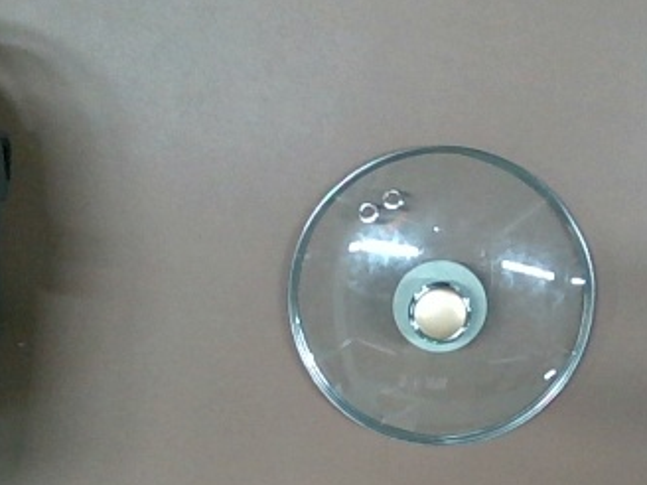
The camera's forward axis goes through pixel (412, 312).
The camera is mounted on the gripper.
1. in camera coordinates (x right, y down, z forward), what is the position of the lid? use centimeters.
[2.3, -1.3, 55.6]
